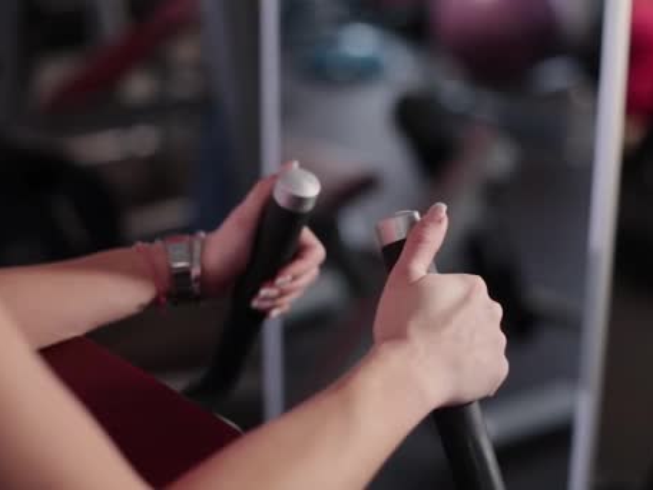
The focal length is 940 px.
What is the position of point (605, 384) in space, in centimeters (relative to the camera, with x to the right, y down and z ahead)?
(76, 38, 256)

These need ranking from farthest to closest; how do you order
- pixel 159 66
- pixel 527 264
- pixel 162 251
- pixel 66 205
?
pixel 159 66, pixel 527 264, pixel 66 205, pixel 162 251

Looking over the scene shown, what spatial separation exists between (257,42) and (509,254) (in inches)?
36.8

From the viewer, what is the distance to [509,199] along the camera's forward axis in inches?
120

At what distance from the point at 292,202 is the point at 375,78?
3259 mm

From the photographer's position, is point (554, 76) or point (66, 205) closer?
point (66, 205)

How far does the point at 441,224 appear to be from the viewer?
2.34 feet

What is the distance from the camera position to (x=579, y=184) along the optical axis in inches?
132

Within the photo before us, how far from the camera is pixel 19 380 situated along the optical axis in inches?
20.8

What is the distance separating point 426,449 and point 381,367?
4.83ft

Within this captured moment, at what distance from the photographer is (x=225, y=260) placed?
0.93 metres

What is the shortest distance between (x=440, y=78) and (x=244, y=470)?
3027 millimetres

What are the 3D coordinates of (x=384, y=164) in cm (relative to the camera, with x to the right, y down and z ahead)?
(18, -25, 290)

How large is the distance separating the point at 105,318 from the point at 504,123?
1.87 metres

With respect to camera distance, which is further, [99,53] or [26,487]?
[99,53]

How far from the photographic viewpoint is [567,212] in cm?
320

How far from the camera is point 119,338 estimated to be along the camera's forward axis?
107cm

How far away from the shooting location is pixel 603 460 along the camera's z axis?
2208 millimetres

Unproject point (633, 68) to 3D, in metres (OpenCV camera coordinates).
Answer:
(0.65, -0.38, 1.98)

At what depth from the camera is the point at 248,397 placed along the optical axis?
1.66 metres

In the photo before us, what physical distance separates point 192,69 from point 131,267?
2.60 meters

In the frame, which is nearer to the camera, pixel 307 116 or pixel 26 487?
pixel 26 487

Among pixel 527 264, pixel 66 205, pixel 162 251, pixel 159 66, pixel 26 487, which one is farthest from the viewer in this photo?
pixel 159 66
